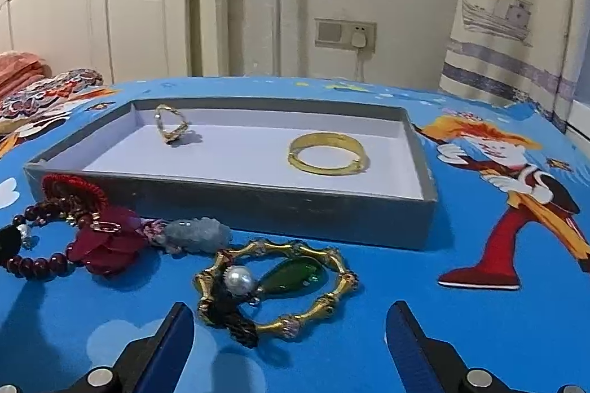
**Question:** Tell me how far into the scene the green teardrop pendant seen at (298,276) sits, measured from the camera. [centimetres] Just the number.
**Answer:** 16.5

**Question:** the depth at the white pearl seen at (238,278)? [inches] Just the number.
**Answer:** 6.1

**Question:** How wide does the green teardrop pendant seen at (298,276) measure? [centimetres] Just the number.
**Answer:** 1.8

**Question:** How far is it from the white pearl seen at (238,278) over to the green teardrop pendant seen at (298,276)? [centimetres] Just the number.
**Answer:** 2.9

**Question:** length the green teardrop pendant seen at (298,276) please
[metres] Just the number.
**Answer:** 0.033

